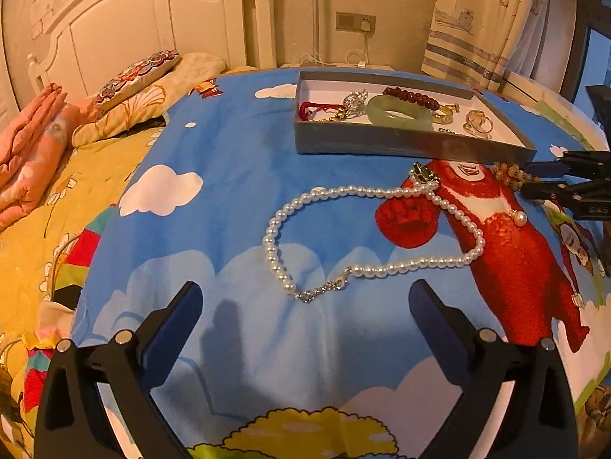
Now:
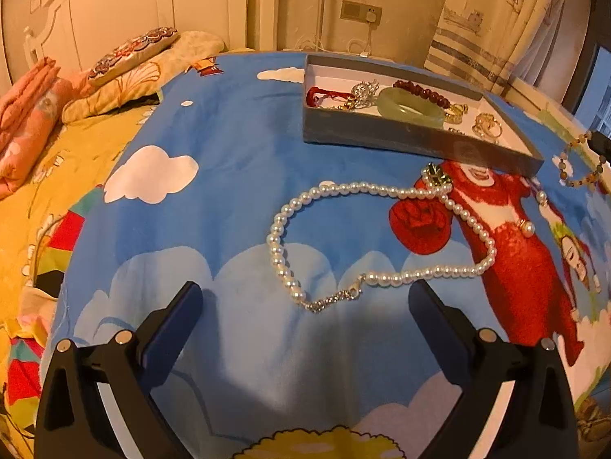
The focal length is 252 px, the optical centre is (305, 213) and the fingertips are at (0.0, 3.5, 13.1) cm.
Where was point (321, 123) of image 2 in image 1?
[313, 135]
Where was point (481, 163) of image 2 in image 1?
[470, 159]
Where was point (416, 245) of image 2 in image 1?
[401, 240]
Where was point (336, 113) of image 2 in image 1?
[327, 124]
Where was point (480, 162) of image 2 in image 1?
[470, 158]
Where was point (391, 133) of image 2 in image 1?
[380, 139]
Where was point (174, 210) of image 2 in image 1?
[181, 220]
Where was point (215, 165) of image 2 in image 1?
[218, 179]
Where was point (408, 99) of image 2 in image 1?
[398, 105]
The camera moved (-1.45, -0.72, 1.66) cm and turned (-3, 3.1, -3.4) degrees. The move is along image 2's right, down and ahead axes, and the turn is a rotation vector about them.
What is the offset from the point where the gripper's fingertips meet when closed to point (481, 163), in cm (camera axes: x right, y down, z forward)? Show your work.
Same point in image 1: (470, 159)
Lens distortion: too large to triangulate
Depth ≈ 20.7 cm
Right of the camera ≈ 17.8 cm
Down from the camera ≈ -5.1 cm
Offset = (right, down, depth) − fingertips = (17.8, -5.1, 20.7) − (0.0, 3.5, 13.1) = (17.8, -8.6, 7.6) cm
Between the fingers? no
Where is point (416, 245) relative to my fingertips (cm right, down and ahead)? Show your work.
Same point in image 1: (401, 240)
Lens distortion: too large to triangulate
Depth ≈ 14.6 cm
Right of the camera ≈ 6.9 cm
Down from the camera ≈ 2.0 cm
Offset = (right, down, depth) − fingertips = (6.9, 2.0, 14.6) − (0.0, 3.5, 13.1) = (6.9, -1.5, 1.5) cm
Between the fingers? no
